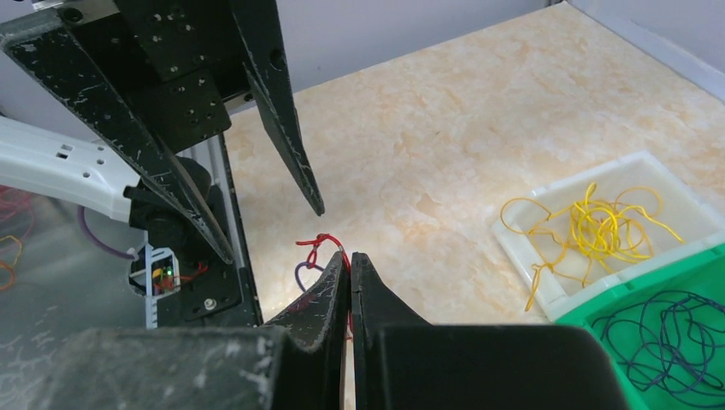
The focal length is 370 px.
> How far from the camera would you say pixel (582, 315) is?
13.4 inches.
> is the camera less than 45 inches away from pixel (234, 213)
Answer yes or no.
Yes.
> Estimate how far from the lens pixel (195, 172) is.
15.9 inches.
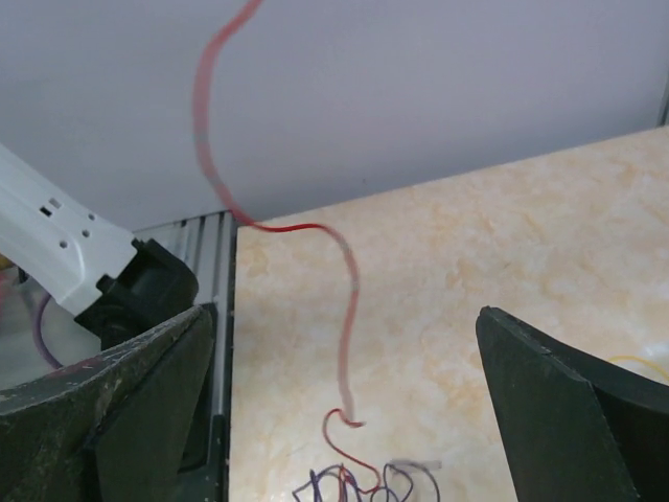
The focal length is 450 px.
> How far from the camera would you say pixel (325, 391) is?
16.7 inches.
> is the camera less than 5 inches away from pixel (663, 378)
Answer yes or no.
No.
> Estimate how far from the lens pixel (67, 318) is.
22.4 inches.
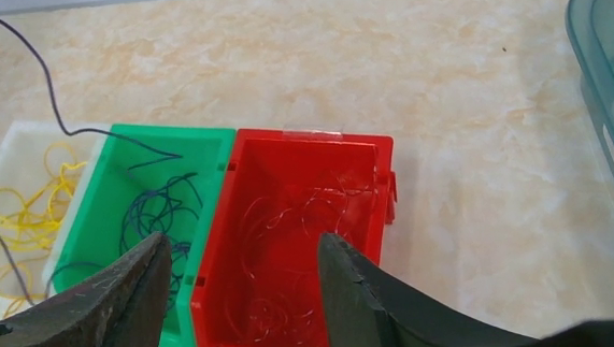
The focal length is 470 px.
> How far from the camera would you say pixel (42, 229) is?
17.0 inches.
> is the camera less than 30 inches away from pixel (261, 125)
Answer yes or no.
Yes.
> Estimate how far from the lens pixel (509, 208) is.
14.8 inches.
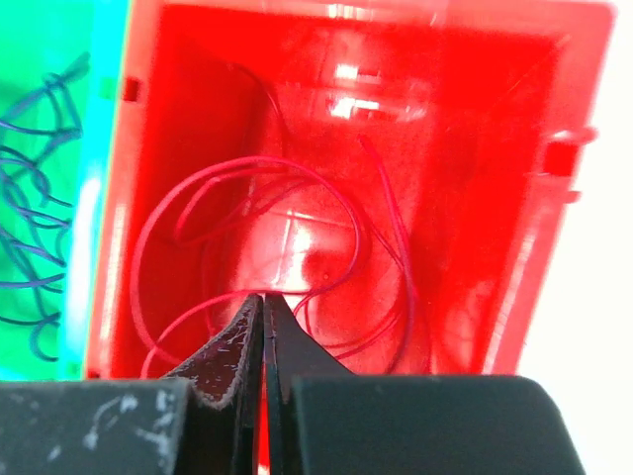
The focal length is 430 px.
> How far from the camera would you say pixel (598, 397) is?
7.0 inches.
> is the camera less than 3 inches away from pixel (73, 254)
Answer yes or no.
No.
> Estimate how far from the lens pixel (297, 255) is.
7.6 inches.
